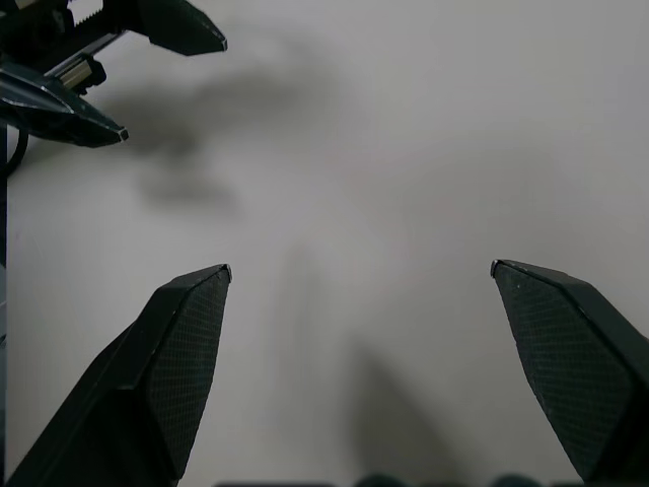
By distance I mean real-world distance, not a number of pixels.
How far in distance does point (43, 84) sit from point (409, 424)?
0.551 feet

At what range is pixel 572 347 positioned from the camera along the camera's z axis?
0.231 ft

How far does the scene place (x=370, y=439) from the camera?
0.392 feet

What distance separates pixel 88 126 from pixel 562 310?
0.151 metres

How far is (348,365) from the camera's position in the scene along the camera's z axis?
5.17 inches

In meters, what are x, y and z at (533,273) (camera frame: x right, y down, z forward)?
(0.046, 0.007, 0.086)

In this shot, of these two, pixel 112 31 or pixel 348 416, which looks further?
pixel 112 31

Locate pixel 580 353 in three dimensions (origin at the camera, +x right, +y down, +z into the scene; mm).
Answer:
(45, 19, 68)

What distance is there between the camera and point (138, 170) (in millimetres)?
215

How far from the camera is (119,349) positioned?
0.210 feet

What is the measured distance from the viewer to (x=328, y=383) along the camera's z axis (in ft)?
0.426

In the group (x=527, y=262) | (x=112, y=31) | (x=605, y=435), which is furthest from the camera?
(x=112, y=31)

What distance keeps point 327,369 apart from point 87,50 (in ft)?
0.592

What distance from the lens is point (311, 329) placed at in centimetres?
13.9

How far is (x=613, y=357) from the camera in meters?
0.061

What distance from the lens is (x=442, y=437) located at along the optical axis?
0.113 metres

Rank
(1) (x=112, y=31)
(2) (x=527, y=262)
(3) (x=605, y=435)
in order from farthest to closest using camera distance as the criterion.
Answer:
1. (1) (x=112, y=31)
2. (2) (x=527, y=262)
3. (3) (x=605, y=435)

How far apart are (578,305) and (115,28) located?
22.4cm

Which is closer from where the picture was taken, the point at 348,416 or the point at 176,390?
the point at 176,390

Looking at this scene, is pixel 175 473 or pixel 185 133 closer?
pixel 175 473

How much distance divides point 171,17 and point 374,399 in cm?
18.6

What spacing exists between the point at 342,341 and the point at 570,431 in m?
0.074

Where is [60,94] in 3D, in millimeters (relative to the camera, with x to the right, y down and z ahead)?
(-90, -52, 138)
